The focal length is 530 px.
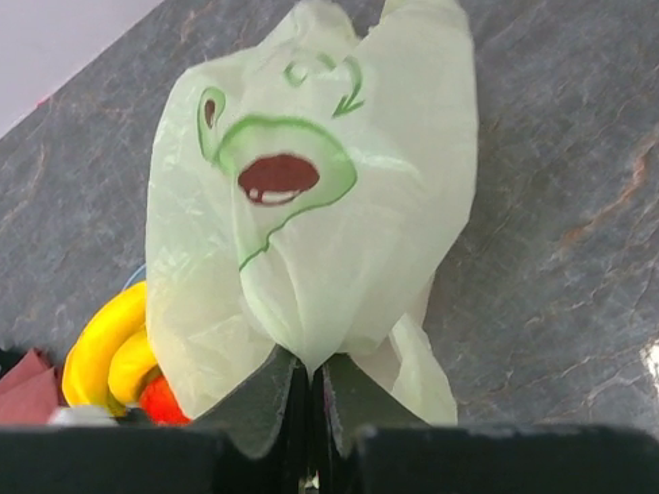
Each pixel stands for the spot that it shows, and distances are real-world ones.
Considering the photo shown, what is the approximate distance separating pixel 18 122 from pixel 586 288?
0.732 meters

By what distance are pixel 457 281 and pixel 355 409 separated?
346 mm

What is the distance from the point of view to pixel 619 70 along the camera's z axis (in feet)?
1.247

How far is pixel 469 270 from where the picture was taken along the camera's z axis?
0.413 m

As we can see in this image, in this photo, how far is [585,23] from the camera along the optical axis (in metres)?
0.394

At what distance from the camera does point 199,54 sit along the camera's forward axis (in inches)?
22.51

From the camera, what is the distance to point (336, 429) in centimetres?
7.5

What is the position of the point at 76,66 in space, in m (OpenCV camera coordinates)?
(-0.322, -0.229, 0.663)

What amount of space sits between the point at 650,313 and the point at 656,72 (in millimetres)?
167

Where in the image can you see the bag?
(320, 203)

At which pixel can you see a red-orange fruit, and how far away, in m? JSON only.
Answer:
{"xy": [161, 400], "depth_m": 0.452}

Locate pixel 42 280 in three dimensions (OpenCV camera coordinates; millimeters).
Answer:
(-365, 42, 657)

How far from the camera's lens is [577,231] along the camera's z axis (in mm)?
381

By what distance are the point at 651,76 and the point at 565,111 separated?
0.189 ft

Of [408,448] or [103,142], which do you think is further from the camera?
[103,142]

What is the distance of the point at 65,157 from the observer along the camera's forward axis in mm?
661

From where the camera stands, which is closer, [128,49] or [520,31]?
[520,31]

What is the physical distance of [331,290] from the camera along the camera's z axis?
121mm

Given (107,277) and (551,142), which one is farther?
(107,277)
